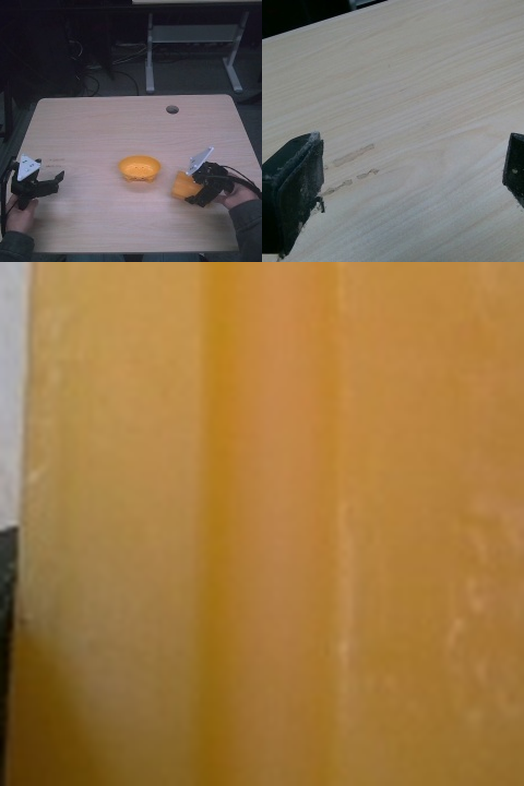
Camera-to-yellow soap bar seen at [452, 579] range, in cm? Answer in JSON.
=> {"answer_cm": 7.4}
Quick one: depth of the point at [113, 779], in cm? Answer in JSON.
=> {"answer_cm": 7.6}
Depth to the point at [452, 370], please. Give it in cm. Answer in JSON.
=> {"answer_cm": 7.5}
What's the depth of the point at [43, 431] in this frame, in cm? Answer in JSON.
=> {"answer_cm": 7.9}
